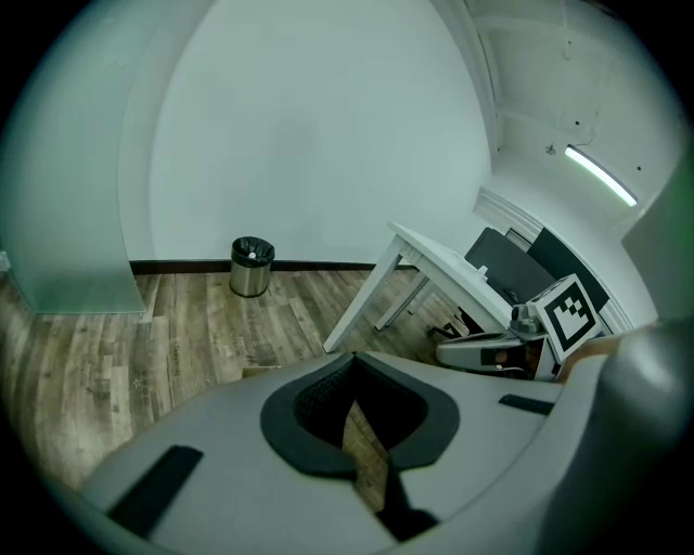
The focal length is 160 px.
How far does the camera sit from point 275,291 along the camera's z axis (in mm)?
1065

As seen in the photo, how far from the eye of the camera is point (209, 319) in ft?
2.227

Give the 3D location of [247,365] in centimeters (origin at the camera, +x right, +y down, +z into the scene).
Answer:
(-46.1, 41.3, 62.0)

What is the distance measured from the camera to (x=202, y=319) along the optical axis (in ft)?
2.144

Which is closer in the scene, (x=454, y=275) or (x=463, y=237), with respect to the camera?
(x=454, y=275)

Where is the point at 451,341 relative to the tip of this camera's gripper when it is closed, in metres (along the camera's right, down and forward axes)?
(0.131, 0.037, 0.083)

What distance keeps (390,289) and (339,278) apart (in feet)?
2.196

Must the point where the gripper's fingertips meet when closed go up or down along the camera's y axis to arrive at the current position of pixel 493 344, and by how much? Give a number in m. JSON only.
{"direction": "down", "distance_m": 0.023}

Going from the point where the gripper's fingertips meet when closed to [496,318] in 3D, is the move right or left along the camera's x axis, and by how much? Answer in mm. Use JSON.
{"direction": "right", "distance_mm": 362}

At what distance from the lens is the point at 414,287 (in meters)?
1.031

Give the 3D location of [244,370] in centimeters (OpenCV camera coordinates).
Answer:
(-38.2, 34.7, 49.0)

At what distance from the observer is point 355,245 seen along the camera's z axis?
1.556 meters

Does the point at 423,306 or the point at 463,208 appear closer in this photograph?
the point at 423,306

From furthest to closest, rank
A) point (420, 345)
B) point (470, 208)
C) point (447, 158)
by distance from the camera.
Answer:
point (470, 208), point (447, 158), point (420, 345)

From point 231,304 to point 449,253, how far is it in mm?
1249

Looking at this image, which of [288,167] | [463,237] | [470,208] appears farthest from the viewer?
[463,237]

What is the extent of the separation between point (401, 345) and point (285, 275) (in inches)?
41.87

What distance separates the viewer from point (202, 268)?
826mm

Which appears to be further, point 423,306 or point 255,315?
point 423,306

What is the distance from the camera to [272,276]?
115.3 cm

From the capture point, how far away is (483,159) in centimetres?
190.1

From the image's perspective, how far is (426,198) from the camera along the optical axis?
67.02 inches

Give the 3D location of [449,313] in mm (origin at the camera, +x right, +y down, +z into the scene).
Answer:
(1477, 569, 2165)

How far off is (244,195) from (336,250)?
0.873 metres

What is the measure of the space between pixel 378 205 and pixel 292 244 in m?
0.820

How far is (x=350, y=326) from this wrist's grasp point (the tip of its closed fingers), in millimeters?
687

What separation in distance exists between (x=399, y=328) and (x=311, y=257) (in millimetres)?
979
